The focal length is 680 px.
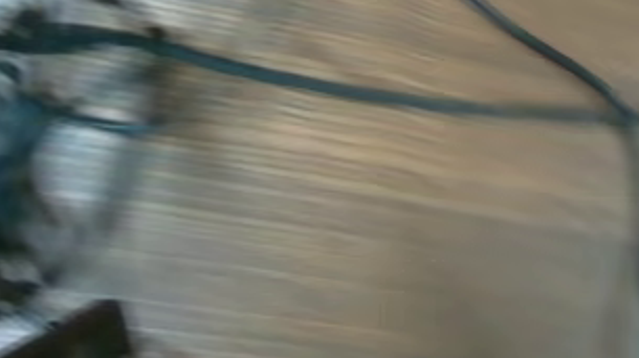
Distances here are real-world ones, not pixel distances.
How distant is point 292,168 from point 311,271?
0.035 metres

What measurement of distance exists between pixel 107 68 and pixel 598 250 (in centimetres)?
18.1

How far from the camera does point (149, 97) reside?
23.7 centimetres

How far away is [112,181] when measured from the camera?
0.784 ft

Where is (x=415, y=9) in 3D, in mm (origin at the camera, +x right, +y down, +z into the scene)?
(34, -60, 234)

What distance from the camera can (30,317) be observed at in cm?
24.2

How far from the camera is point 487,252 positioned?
0.785 feet

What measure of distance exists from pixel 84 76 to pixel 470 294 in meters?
0.149

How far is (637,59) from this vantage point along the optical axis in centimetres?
23.4

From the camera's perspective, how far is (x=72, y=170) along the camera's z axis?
0.784 feet

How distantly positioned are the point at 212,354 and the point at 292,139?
7.6 cm

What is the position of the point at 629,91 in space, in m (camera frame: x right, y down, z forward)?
(0.114, -0.032, 0.235)

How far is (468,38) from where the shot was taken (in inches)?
9.24

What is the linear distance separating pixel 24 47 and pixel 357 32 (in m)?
0.108

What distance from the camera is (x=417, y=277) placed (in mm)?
240

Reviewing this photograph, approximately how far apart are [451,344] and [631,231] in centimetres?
7.8

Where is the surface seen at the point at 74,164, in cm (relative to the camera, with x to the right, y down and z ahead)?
(-7.8, -0.6, 23.9)

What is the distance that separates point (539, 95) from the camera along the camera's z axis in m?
0.236
